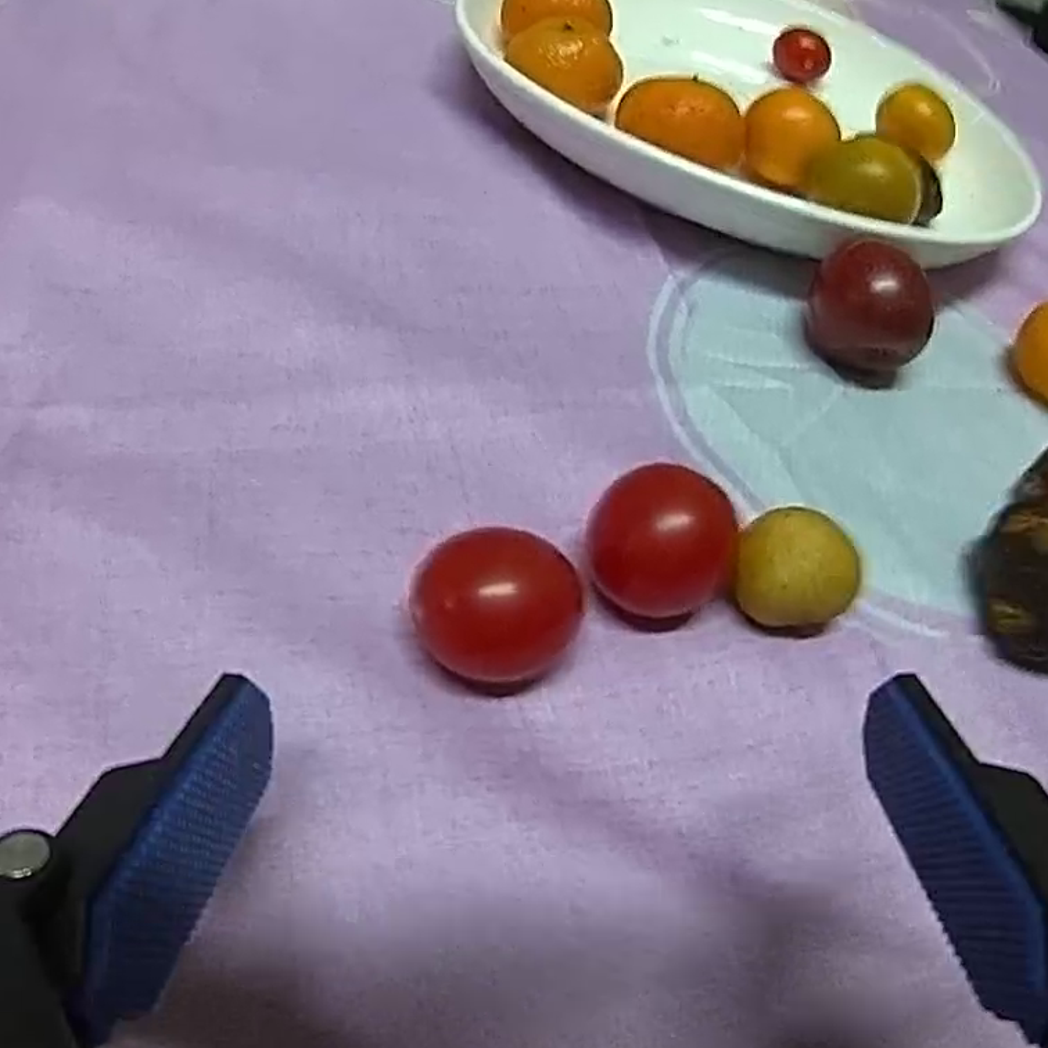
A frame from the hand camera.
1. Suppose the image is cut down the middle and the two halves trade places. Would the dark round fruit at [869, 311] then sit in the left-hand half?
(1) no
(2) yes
(2)
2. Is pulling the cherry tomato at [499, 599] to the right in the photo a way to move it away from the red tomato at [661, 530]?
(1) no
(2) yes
(1)
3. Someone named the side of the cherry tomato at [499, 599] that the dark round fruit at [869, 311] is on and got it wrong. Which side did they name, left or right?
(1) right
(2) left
(2)
